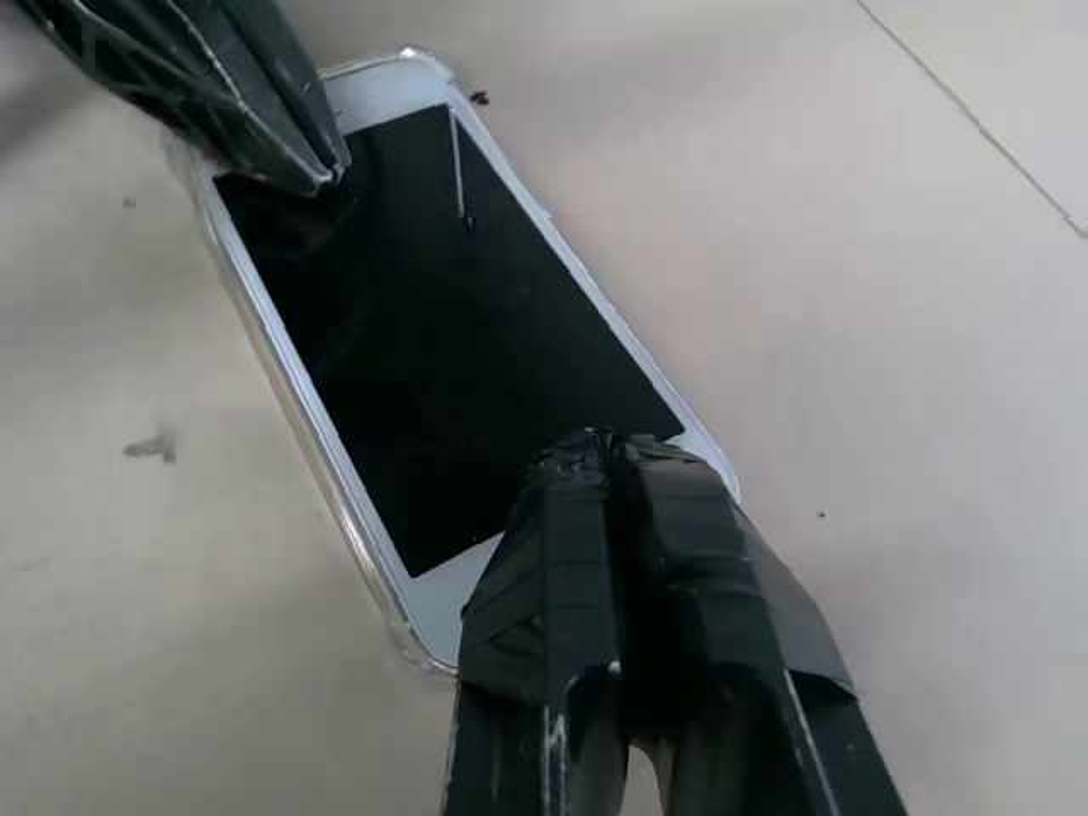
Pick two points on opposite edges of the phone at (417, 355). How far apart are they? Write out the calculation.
True size ~ 6.1 cm
Edge pixels: (296, 430), (577, 259)
Size in pixels = sqrt((577 - 296)**2 + (430 - 259)**2) = 329 px
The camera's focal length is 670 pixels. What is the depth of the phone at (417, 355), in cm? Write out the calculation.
Distance = focal length * true size / size in pixels = 670 * 6.1 / 329 = 12.4 cm
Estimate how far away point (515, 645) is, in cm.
5.8
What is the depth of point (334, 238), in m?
0.12
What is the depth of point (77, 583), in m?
0.10
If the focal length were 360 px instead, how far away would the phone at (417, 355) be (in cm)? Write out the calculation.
Distance = focal length * true size / size in pixels = 360 * 6.1 / 329 = 6.7 cm
